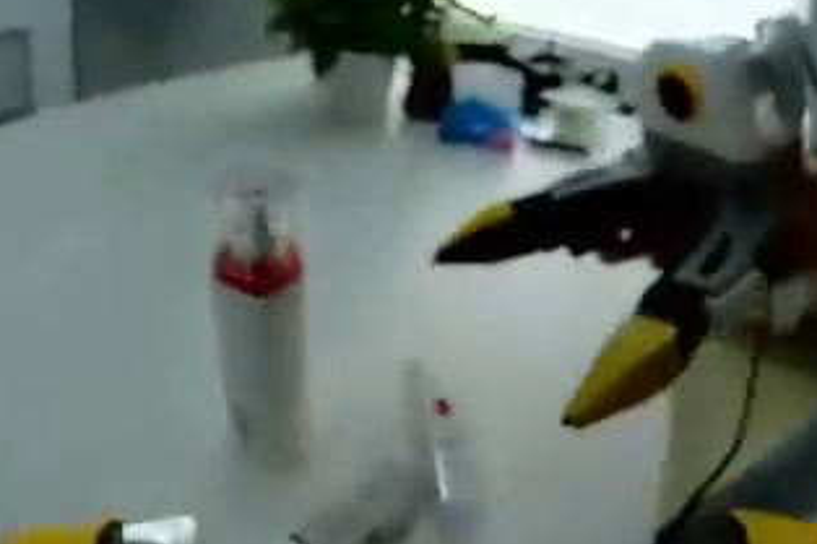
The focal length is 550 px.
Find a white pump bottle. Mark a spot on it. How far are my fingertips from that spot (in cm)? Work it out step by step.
Where the fingertips would meet: pixel (393, 501), depth ≈ 12.4 cm
White pump bottle: pixel (258, 331), depth ≈ 25.7 cm
Ahead = object depth − fingertip depth = 25.7 − 12.4 = 13.3 cm
Right of the fingertips ≈ -6.7 cm
Down from the fingertips ≈ -3.0 cm
Straight-line distance = √(ahead² + right² + down²) = √(13.3² + (-6.7)² + (-3.0)²) = 15.2 cm
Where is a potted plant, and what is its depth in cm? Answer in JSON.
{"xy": [365, 1], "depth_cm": 86.6}
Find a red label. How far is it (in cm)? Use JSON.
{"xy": [438, 412], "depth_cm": 32.4}
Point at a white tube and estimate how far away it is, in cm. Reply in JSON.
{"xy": [336, 537], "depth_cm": 24.2}
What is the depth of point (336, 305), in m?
0.459
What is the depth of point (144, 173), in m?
0.666
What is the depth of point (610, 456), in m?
0.341
